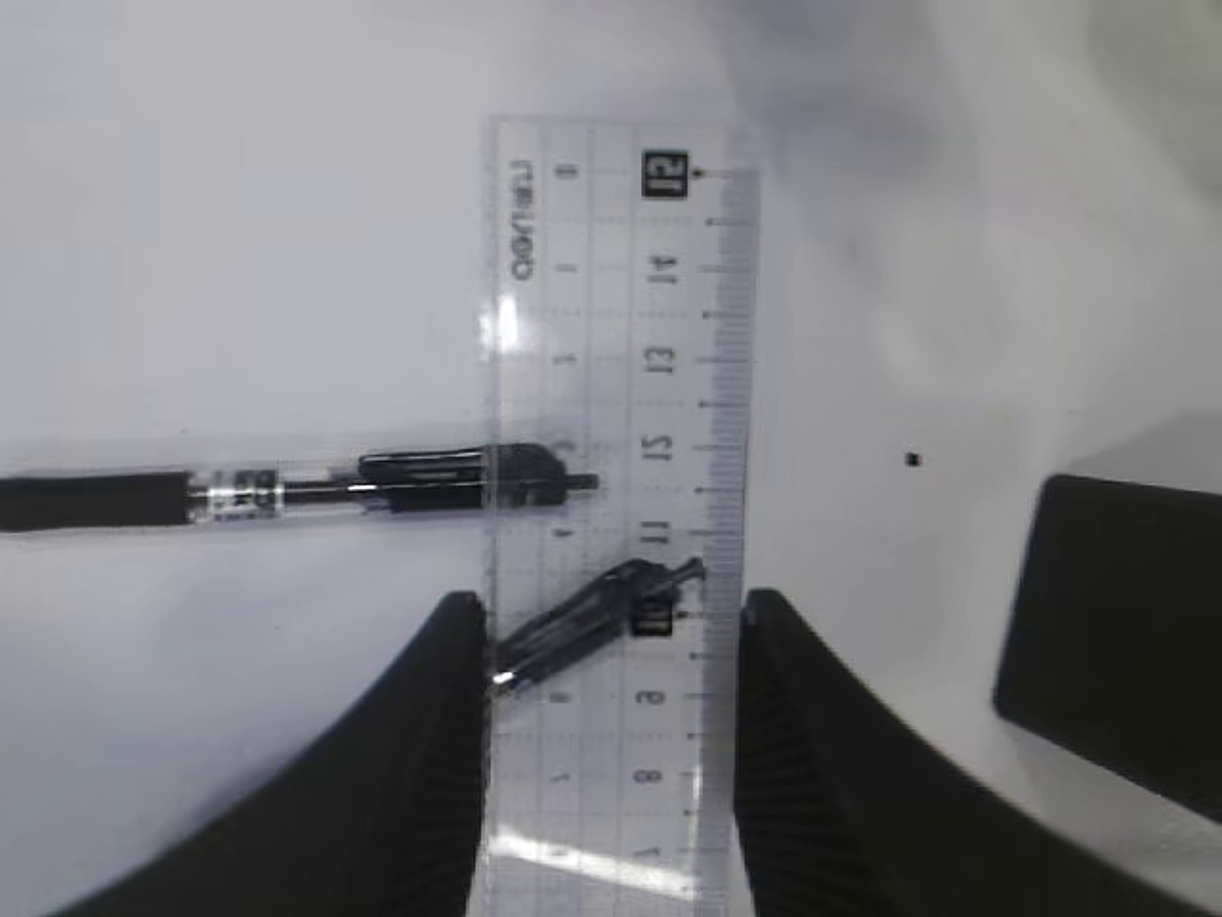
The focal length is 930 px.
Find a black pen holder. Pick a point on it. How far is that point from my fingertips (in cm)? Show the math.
Where the fingertips would meet: at (605, 619), depth ≈ 12.1 cm
Black pen holder: at (1116, 633), depth ≈ 24.4 cm
Forward = object depth - fingertip depth = 24.4 - 12.1 = 12.3 cm
Right of the fingertips ≈ 13.0 cm
Down from the fingertips ≈ 2.9 cm
Distance = √(forward² + right² + down²) = √(12.3² + 13.0² + 2.9²) = 18.1 cm
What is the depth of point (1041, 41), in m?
0.275
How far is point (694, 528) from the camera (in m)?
0.110
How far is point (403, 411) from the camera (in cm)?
22.7
